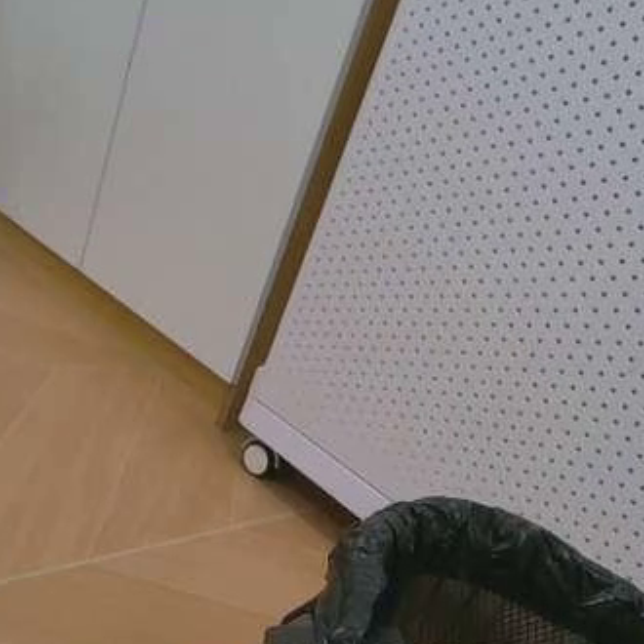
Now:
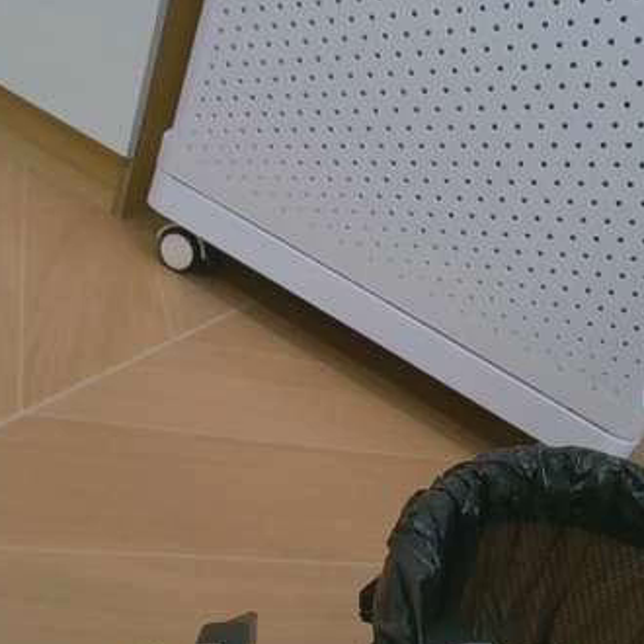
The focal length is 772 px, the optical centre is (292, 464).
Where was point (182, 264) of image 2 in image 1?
[258, 470]
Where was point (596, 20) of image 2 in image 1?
[577, 309]
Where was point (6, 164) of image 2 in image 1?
[142, 381]
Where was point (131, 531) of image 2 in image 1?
out of view
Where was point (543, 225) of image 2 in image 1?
[540, 463]
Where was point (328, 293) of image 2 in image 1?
[368, 505]
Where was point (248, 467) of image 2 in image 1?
[261, 635]
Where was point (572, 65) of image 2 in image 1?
[561, 340]
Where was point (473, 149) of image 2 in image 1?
[485, 398]
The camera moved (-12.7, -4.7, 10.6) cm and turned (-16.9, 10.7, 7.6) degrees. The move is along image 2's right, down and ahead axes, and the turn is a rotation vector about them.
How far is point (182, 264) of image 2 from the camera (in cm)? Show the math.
Same point in image 1: (258, 470)
Lens distortion: small
With the camera's turn undone = (258, 470) rotated by (16.9, -10.7, -7.6) degrees = (91, 248)
Disparity in x = 91 - 182 = -91 px
Pixels from centre = 91 - 292 = -201 px
Depth = (focal length × move right - pixels from centre × move ahead) / disparity = (772 × (-12.7) - (-201) × 10.6) / (-91) = (-9804.4 - (-2130.6)) / (-91) = -7673.8 / (-91) = 84.3 cm
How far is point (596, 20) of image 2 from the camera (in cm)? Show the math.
Same point in image 1: (577, 309)
Lens distortion: small
With the camera's turn undone = (577, 309) rotated by (16.9, -10.7, -7.6) degrees = (405, 33)
Disparity in x = 405 - 596 = -191 px
Pixels from centre = 405 - 292 = 113 px
Depth = (focal length × move right - pixels from centre × move ahead) / disparity = (772 × (-12.7) - 113 × 10.6) / (-191) = (-9804.4 - 1197.8) / (-191) = -11002.2 / (-191) = 57.6 cm
